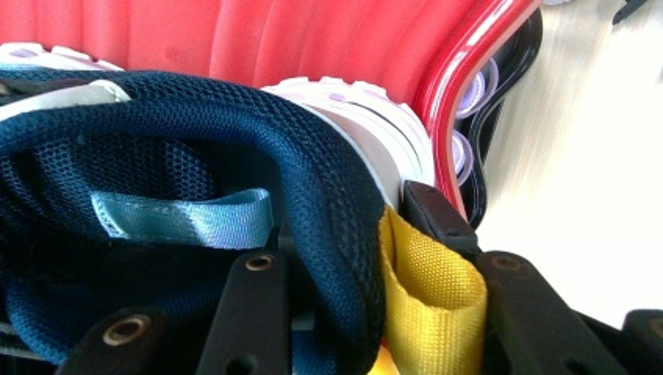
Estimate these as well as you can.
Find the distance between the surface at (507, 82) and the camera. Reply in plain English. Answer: From the viewpoint of this photo, the surface at (507, 82) is 31 centimetres away.
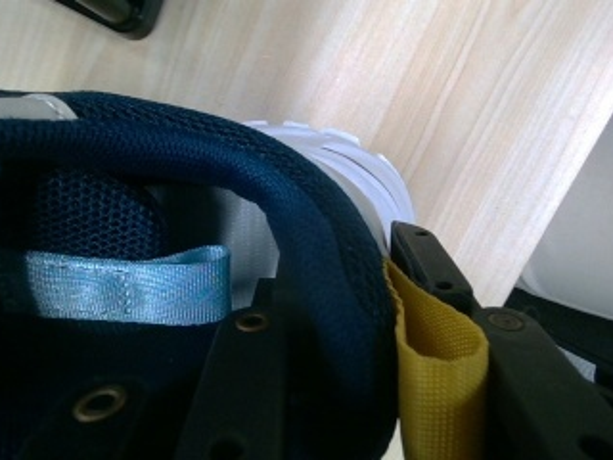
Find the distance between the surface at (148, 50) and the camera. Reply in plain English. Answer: From the viewpoint of this photo, the surface at (148, 50) is 22 centimetres away.
